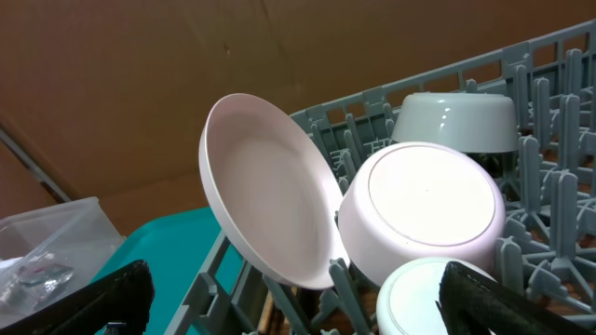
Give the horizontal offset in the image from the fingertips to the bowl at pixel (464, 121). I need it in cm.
Right 14.1 centimetres
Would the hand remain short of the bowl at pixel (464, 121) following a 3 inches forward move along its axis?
Yep
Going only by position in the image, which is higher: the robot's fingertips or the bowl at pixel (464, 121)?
The bowl at pixel (464, 121)
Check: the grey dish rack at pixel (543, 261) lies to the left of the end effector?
Nope
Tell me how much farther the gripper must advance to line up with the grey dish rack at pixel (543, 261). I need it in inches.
4.0 inches
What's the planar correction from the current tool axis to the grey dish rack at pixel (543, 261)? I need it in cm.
Right 18.4 centimetres and down 8.6 centimetres
